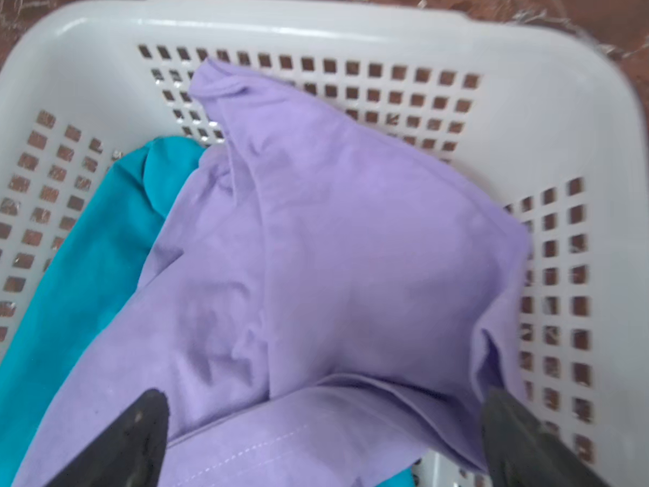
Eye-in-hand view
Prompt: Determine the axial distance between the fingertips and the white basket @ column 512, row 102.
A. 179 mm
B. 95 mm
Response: B

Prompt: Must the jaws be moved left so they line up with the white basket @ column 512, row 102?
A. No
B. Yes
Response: A

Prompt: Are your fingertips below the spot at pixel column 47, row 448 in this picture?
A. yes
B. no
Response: B

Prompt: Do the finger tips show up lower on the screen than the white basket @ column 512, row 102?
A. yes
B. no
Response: A

